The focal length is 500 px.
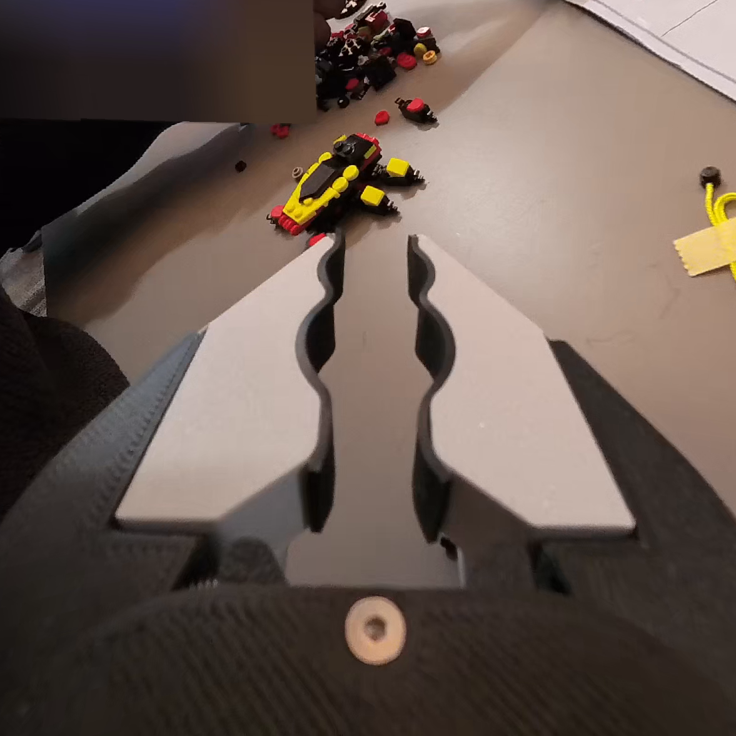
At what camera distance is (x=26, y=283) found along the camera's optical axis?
16.65 inches

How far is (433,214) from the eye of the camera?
22.7 cm

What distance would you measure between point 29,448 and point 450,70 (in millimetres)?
291

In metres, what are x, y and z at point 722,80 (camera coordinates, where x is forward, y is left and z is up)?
(0.176, -0.138, 0.111)

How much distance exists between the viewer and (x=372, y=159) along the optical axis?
0.800 ft

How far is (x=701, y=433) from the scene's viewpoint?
14.7 cm

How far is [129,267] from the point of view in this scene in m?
0.343

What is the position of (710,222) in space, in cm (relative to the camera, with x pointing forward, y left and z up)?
(16.4, -11.7, 5.1)

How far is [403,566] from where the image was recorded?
17.8 cm

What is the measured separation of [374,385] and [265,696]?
15.9 centimetres

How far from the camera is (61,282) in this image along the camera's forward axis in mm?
383

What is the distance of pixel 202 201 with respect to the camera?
0.332m

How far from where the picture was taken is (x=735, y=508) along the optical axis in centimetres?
13.9

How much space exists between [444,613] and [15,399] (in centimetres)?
26.3

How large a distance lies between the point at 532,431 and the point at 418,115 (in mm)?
224

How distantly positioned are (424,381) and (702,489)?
13.0cm

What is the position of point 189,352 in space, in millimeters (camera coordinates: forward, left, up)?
(92, 32, 4)
